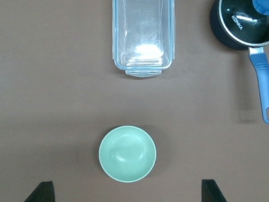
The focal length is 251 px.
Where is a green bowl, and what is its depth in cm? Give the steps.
Pixel: (127, 153)
Endpoints: (98, 153), (156, 153)
Span in pixels = 156 - 98 = 58 px
Actual span: about 13.9 cm
Distance = focal length * actual span / span in pixels = 251 * 13.9 / 58 = 60.2 cm
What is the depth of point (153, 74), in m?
0.618
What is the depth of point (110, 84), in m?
0.628
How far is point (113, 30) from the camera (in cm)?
60.1
